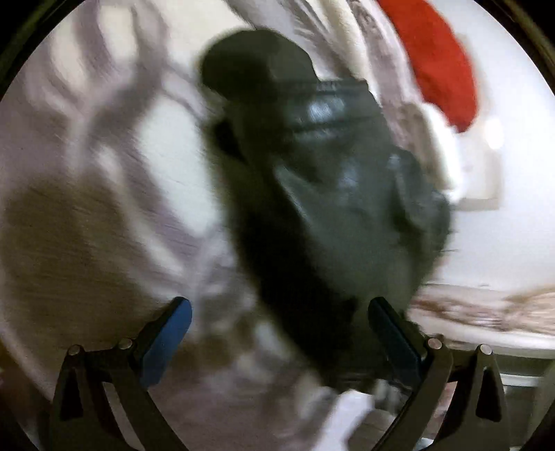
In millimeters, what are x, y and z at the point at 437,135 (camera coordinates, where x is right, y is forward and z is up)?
(377, 349, 234)

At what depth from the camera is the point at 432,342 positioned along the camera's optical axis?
0.198 feet

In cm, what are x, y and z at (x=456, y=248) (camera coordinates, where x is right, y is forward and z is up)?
(154.8, 133.9, -11.0)

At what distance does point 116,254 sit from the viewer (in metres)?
0.092

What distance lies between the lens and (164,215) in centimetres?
10.9

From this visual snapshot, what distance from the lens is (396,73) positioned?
38.2cm

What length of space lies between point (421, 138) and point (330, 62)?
34.1 centimetres

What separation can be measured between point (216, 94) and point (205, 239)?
3.78 inches

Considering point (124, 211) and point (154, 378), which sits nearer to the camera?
point (154, 378)

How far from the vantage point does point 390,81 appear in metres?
0.333

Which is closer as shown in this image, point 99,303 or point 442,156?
point 99,303

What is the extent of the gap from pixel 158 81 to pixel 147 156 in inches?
1.83

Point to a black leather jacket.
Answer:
(323,194)

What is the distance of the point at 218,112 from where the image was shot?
4.66 inches

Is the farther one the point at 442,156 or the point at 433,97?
the point at 433,97

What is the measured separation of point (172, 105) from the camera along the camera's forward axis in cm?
9.6

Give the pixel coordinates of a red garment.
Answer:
(444, 62)

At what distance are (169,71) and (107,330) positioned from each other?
158mm

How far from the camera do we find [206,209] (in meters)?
0.126
